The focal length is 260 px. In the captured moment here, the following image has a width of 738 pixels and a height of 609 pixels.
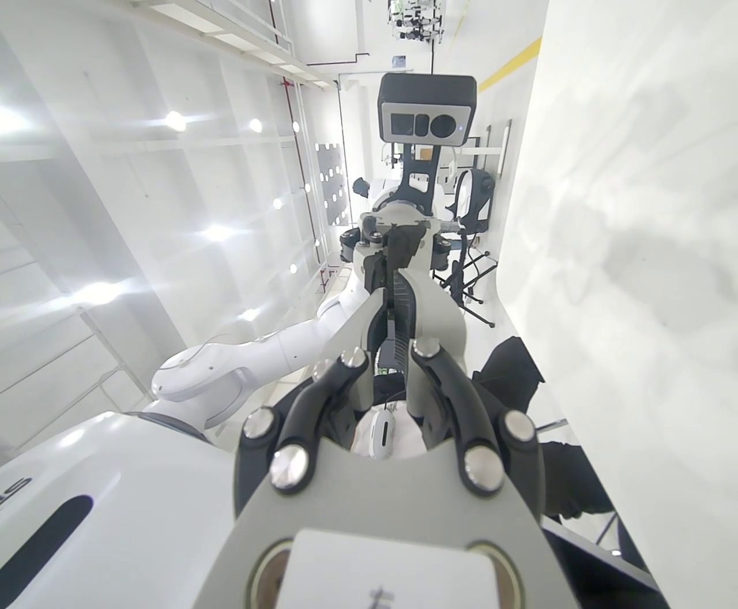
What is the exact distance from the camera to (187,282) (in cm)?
395.3

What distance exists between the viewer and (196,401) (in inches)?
16.24

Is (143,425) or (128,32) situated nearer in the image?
(143,425)

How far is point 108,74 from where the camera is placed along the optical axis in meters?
3.125

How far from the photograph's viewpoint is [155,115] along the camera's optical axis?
360.7 cm

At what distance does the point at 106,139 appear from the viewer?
313.7 cm

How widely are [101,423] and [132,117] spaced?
4937mm

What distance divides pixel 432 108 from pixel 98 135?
4860 mm

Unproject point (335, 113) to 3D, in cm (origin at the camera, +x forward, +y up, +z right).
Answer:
(613.7, 411.4, -133.2)

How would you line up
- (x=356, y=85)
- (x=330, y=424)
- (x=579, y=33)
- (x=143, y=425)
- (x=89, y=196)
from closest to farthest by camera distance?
(x=330, y=424) → (x=579, y=33) → (x=143, y=425) → (x=89, y=196) → (x=356, y=85)

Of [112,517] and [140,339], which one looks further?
[140,339]

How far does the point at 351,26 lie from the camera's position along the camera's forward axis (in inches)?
209.83

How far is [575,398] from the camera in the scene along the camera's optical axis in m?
0.262

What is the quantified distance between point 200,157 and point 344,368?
544.9 centimetres

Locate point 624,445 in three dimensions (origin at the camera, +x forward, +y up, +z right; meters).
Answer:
(0.202, -0.126, 0.183)

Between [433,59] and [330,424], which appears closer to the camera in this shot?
[330,424]

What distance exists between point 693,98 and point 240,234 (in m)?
5.599

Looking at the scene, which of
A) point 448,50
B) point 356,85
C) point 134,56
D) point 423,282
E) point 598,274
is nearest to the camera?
point 423,282

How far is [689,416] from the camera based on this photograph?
155 millimetres

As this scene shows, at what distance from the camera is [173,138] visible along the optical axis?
12.387 ft

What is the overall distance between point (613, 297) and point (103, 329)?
483.5 cm

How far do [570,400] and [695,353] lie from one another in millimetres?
141

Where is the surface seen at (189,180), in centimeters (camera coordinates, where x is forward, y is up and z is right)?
(399.2, 162.0, -314.3)
